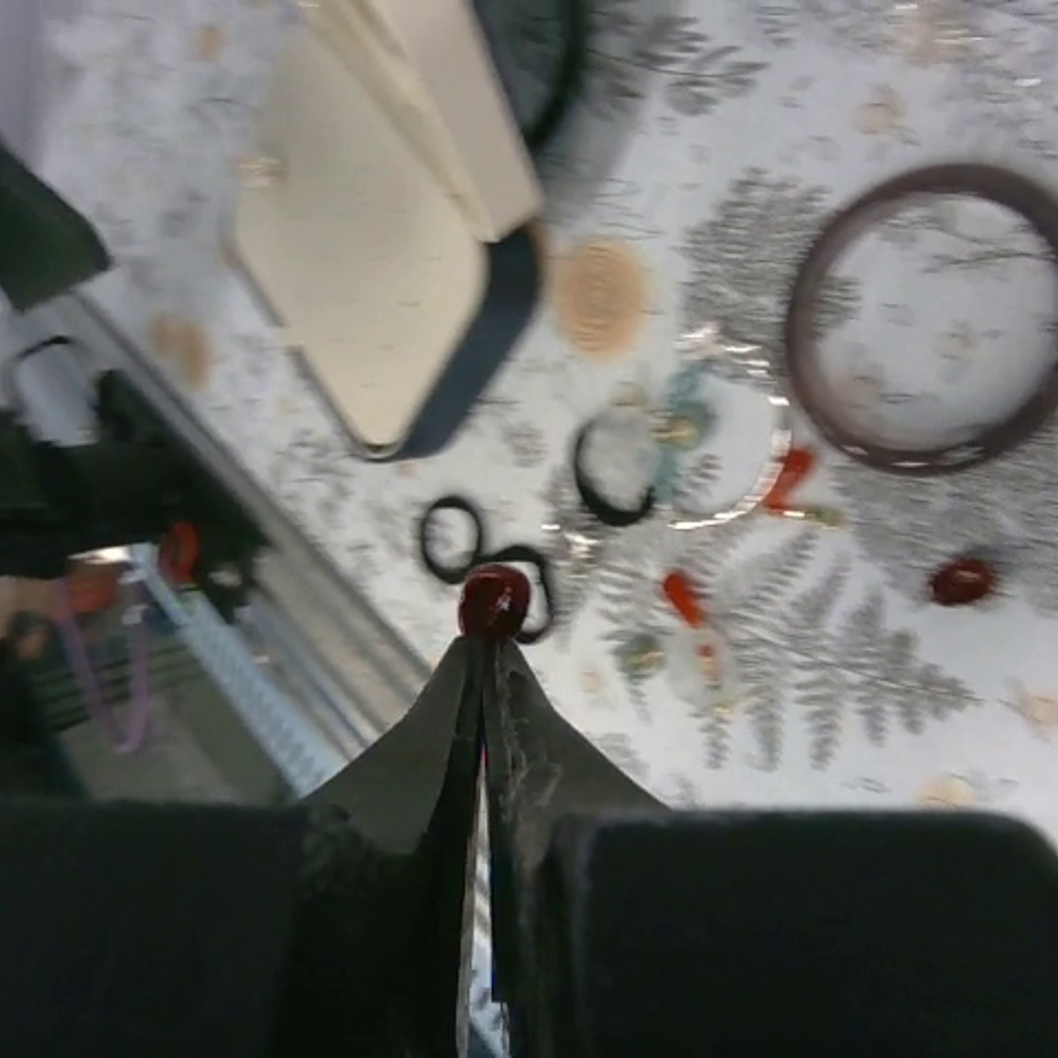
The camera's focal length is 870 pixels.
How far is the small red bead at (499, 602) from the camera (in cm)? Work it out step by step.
True size ≈ 1.1 cm
Endpoints: (461, 602), (527, 602)
Size in the image = 527 − 461 = 66 px
Depth = focal length × true size ÷ size in the image = 870 × 1.1 ÷ 66 = 14.5 cm
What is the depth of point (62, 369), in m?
0.638
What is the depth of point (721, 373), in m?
0.269
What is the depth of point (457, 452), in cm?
35.7
